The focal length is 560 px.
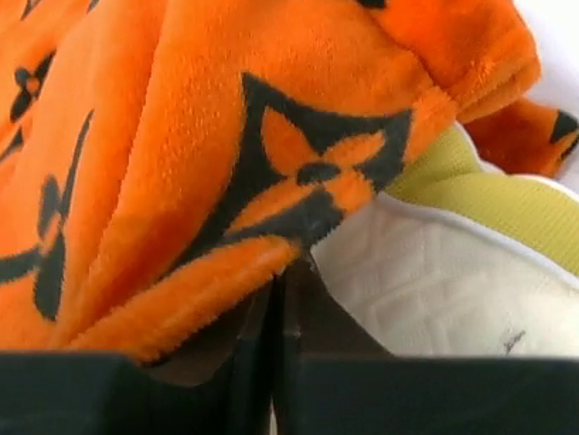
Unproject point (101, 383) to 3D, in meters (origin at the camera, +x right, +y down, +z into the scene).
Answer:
(-0.011, 0.010, 0.034)

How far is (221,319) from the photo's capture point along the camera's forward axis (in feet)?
0.311

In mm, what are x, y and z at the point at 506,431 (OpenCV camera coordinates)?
(12, 12, 32)

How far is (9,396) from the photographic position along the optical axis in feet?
0.111

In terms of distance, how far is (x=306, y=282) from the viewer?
114 mm

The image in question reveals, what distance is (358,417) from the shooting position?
32 millimetres

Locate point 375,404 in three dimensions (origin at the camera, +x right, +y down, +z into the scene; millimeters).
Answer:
(5, 11, 33)

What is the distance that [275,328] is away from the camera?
0.099m

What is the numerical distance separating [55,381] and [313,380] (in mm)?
16

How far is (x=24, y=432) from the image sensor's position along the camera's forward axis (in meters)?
0.032

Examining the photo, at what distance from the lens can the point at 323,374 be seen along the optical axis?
0.114 ft

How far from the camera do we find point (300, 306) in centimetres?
10.0

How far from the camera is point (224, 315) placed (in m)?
0.097
